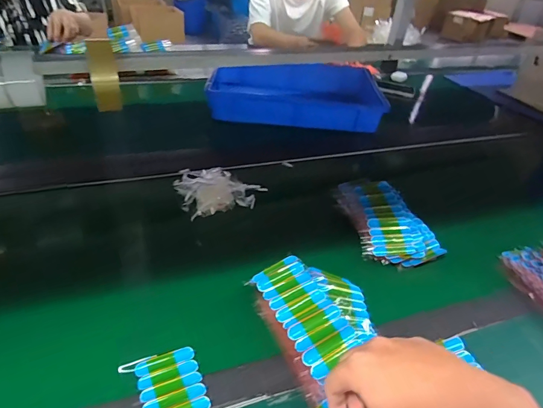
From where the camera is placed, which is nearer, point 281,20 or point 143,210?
point 143,210

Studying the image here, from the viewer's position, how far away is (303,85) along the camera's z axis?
3.546ft

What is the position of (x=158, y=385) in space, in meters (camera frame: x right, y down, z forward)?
(-0.118, 0.190, 0.387)

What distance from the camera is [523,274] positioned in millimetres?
554

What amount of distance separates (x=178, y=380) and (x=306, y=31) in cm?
157.7

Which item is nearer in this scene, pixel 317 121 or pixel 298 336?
pixel 298 336

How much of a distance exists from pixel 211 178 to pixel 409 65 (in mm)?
1335

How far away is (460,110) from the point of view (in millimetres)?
1356

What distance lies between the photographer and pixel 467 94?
4.300ft

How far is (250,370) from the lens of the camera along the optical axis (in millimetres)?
406

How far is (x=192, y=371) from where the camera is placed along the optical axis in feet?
1.33

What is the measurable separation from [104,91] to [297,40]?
797 mm

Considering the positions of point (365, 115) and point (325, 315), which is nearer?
point (325, 315)

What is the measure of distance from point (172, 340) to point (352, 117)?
648 mm

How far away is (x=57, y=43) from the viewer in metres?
1.16

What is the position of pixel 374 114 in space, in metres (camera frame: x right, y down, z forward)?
(0.248, -0.215, 0.896)

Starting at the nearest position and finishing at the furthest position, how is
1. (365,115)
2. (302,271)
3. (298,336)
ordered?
(298,336)
(302,271)
(365,115)

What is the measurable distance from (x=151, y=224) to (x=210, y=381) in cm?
50.9

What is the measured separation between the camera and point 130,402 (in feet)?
1.22

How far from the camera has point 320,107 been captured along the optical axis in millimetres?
892

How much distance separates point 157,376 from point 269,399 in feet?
0.40

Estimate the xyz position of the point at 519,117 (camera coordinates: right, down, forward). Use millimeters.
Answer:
(792, -275, 1187)

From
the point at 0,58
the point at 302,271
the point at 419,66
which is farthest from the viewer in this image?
the point at 419,66
